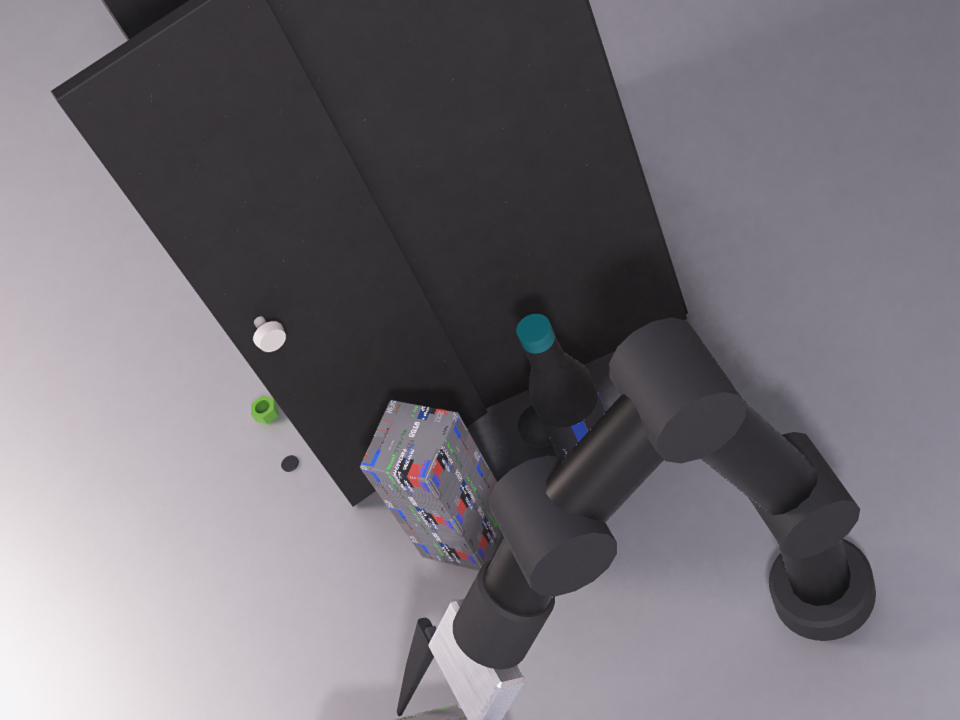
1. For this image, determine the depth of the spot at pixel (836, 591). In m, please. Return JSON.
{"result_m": 1.35}
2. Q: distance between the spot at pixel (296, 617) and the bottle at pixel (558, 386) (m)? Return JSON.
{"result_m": 0.37}
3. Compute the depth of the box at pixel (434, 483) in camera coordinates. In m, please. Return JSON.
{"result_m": 1.39}
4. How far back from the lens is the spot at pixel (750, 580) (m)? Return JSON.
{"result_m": 1.43}
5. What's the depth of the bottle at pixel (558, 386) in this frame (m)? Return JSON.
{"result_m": 1.41}
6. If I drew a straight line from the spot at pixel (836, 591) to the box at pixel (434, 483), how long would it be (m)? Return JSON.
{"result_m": 0.36}
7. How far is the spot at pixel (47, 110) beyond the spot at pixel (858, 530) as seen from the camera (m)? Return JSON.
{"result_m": 0.67}
